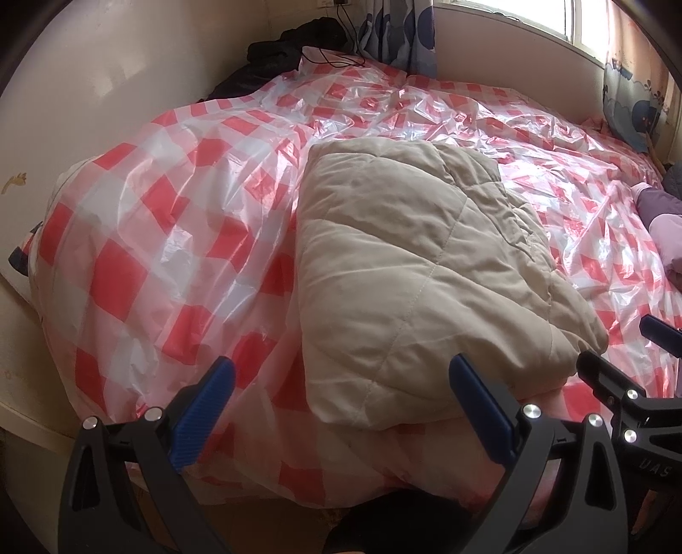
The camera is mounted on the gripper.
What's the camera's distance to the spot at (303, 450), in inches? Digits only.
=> 8
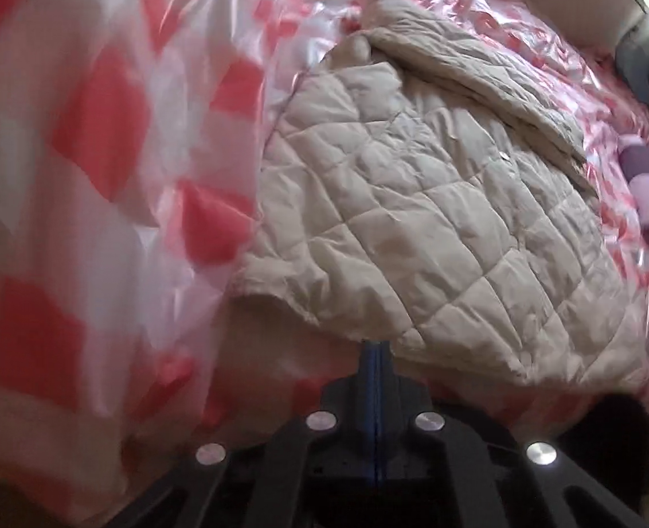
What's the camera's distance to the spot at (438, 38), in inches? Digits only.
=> 16
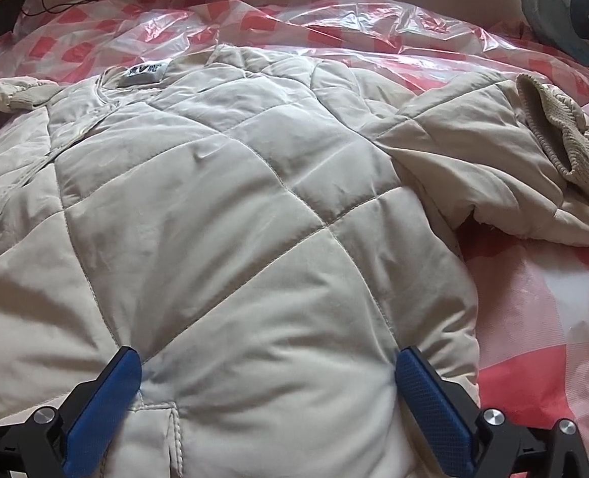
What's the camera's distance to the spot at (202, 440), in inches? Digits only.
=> 3
